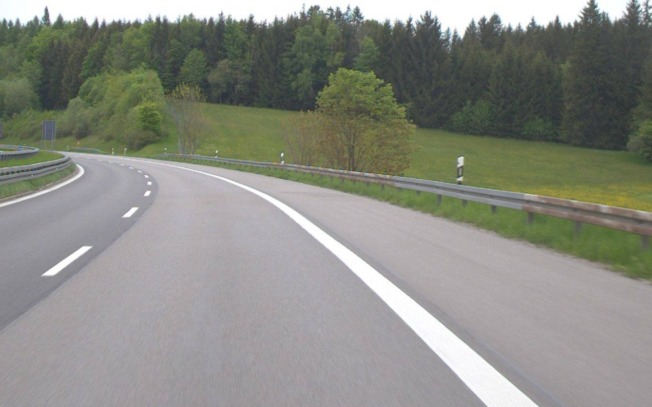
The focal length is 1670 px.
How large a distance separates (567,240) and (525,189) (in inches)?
197

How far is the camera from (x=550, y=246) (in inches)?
1027

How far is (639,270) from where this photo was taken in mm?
20393

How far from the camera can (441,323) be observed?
14542mm

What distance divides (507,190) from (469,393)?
75.7ft

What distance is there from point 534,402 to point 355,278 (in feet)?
31.4

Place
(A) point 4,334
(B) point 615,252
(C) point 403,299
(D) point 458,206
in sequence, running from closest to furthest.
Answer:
(A) point 4,334 < (C) point 403,299 < (B) point 615,252 < (D) point 458,206

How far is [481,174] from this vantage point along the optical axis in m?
38.2

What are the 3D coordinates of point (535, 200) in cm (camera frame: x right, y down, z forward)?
(383, -5, 3071)

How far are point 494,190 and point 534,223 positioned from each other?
5.52 metres

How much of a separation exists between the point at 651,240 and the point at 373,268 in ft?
12.8

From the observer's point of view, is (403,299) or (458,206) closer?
(403,299)

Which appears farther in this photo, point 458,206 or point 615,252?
point 458,206

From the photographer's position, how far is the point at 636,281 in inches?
756

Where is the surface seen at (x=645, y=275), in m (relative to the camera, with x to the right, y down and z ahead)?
(3.80, 0.85, 20.04)

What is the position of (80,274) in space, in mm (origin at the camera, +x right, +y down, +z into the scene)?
(-2908, 842, 19696)

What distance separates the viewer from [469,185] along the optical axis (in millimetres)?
38679

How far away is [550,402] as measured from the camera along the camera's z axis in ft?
33.0

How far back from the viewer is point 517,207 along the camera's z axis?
114ft

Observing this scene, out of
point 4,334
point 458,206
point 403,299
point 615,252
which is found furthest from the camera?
point 458,206

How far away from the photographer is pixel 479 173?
3818cm

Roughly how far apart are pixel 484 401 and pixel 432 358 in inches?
79.6
